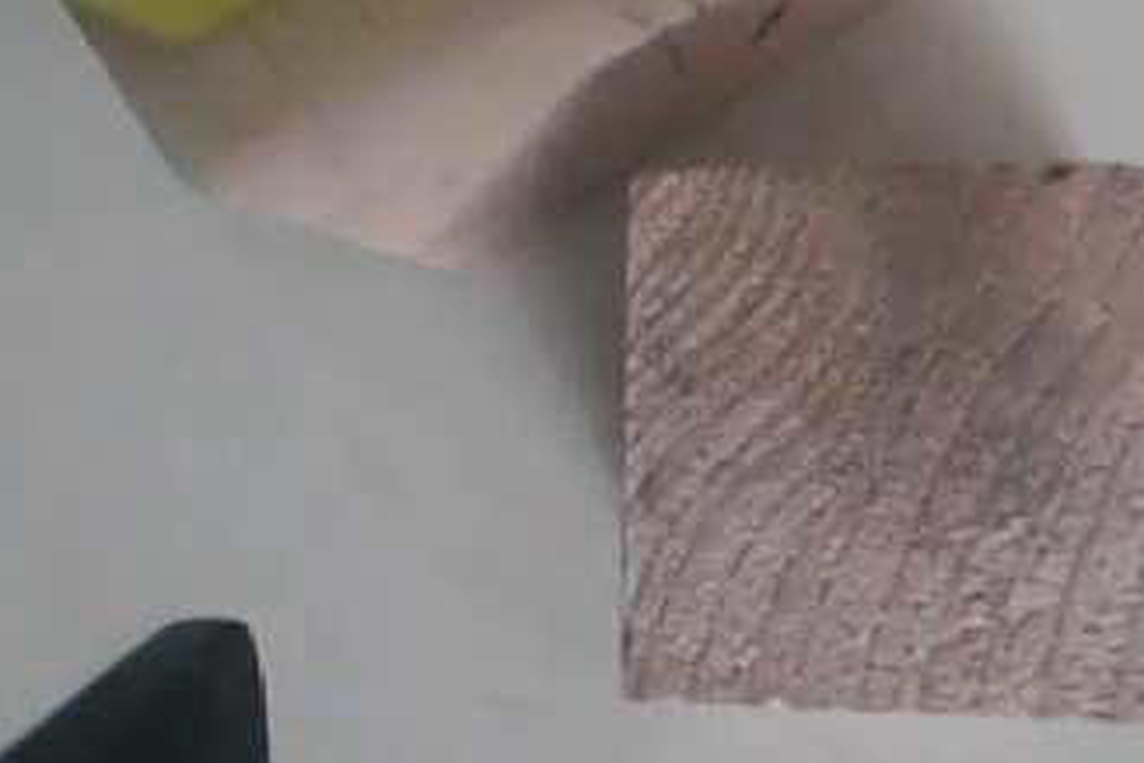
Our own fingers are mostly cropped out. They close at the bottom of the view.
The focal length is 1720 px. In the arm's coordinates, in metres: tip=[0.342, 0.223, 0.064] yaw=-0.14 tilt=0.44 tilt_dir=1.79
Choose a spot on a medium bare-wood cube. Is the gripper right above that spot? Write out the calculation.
Medium bare-wood cube: at (904, 502)
Going straight down, the gripper lands at: (816, 662)
Gap right in the image ≈ 0.008 m
Gap up in the image ≈ 0.014 m
Image right, in the arm's axes = (cos(yaw), sin(yaw)) = (cos(-0.14), sin(-0.14)) = (0.990, -0.140)
Image up, in the arm's axes = (-sin(yaw), cos(yaw)) = (0.140, 0.990)
Move = gap right × image right + gap up × image up = 0.008 × (0.990, -0.140) + 0.014 × (0.140, 0.990) = (0.010, 0.013) m
New position = tip + move = (0.342, 0.223) + (0.010, 0.013) = (0.352, 0.236) m
Distance to move = √(0.010² + 0.013²) = 0.016 m
Lined up (within 0.02 m)? 0.016 < 0.02, so yes
